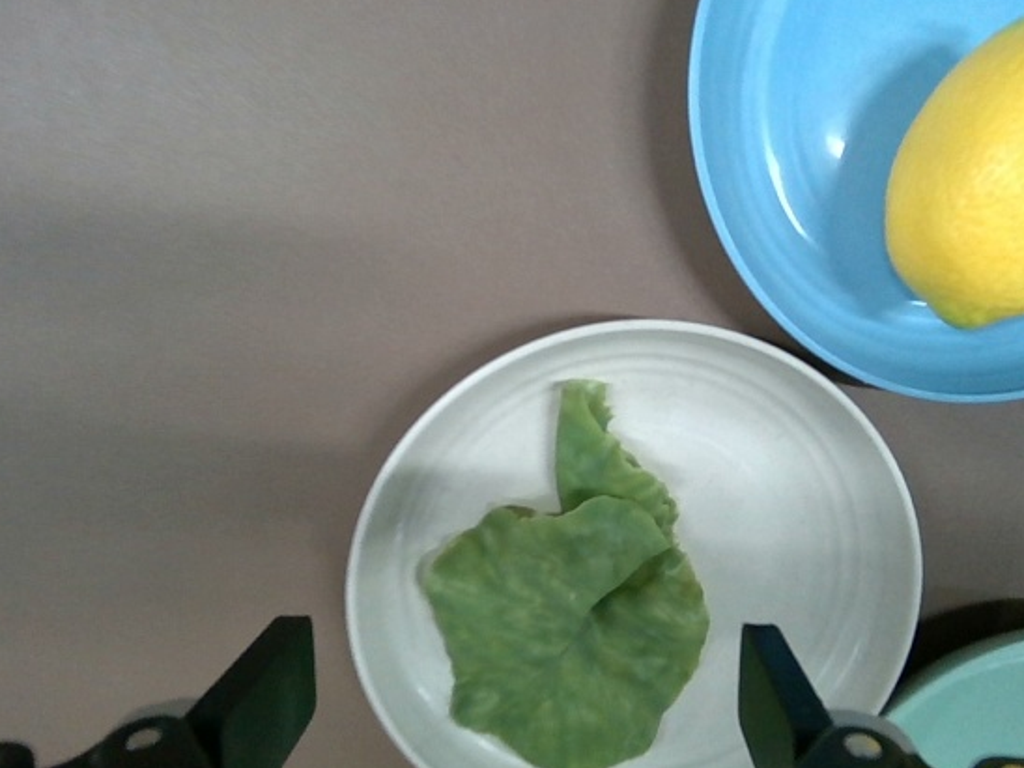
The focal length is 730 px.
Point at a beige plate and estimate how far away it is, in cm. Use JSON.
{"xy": [800, 469], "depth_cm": 25.8}
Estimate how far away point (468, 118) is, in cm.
23.7
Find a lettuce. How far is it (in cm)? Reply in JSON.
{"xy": [568, 630], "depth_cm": 25.4}
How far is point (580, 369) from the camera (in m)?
0.243
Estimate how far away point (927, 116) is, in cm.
20.5
